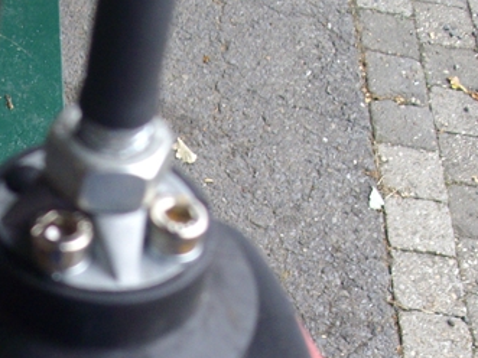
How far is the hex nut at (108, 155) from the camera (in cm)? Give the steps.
Opposite edges: (45, 159), (169, 159)
Actual size ≈ 2.5 cm
Size in the image = 169 - 45 = 124 px
Focal length ≈ 1200 px
Depth = focal length · actual size / size in the image = 1200 · 2.5 / 124 = 24.2 cm
